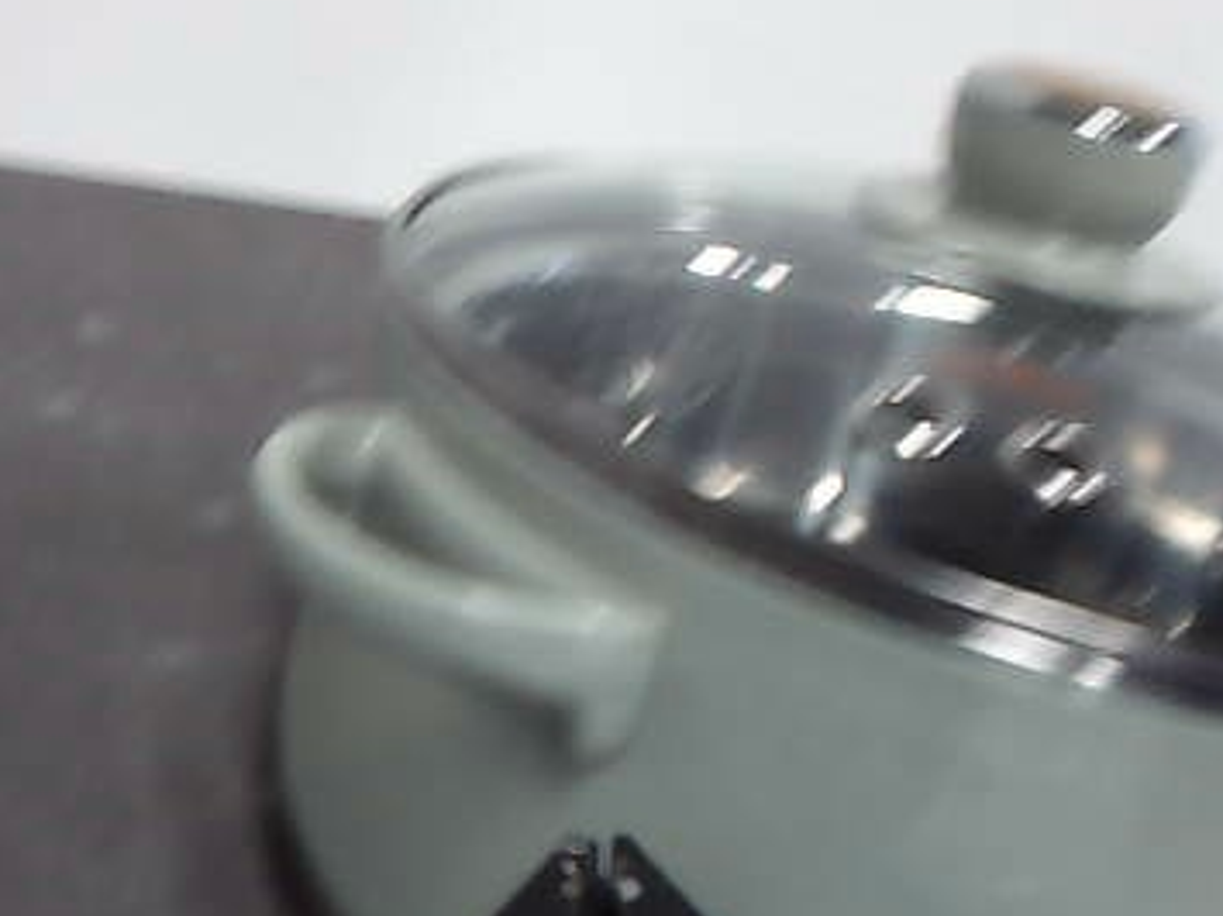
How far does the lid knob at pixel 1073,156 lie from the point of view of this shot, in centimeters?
27.0 cm
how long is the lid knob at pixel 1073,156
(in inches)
1.7 in
